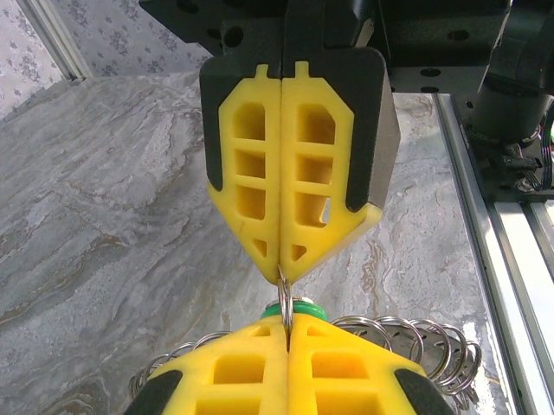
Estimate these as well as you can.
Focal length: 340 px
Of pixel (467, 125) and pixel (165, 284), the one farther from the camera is pixel (467, 125).
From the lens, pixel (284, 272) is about 10.4 centimeters away.
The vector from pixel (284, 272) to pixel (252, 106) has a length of 5.0 centimeters.
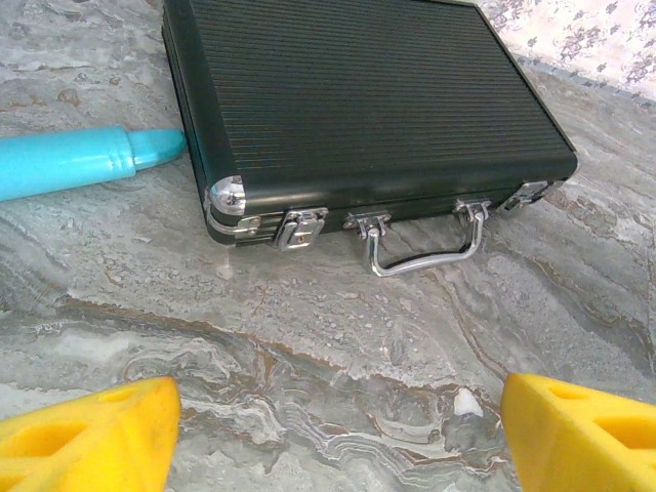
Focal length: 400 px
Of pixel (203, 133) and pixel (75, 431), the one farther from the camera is pixel (203, 133).
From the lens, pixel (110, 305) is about 22.4 centimeters away.
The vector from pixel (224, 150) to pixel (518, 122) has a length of 23.5 centimeters.
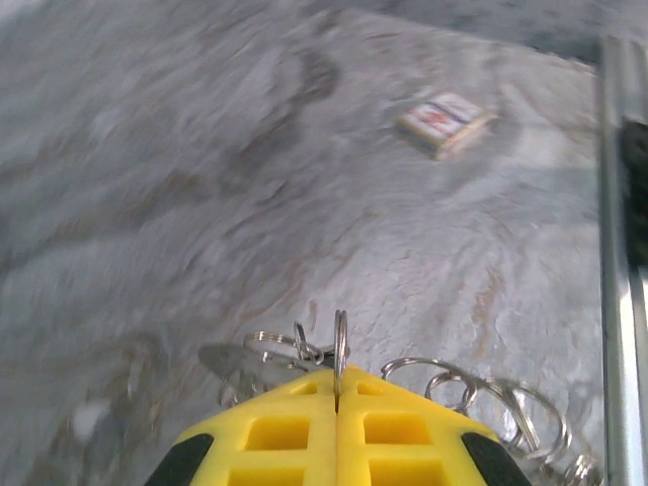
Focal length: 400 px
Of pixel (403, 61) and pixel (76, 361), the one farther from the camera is pixel (403, 61).
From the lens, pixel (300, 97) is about 43.2 centimeters away.
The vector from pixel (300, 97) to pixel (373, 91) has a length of 8.3 centimeters.
